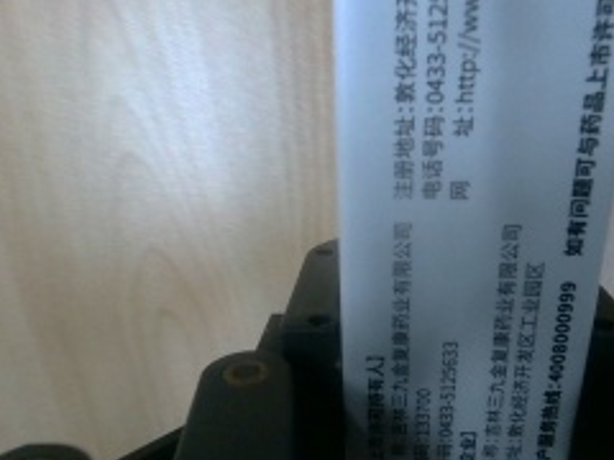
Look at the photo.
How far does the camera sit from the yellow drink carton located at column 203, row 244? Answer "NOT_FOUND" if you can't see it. NOT_FOUND
Between the surface at column 149, row 410 and the printed carton located at column 479, row 272, which is further from where the shot was taken? Answer "NOT_FOUND" if you can't see it. the surface at column 149, row 410
How far is the surface at column 553, row 297 located from the surface at column 436, row 131? 0.025 m
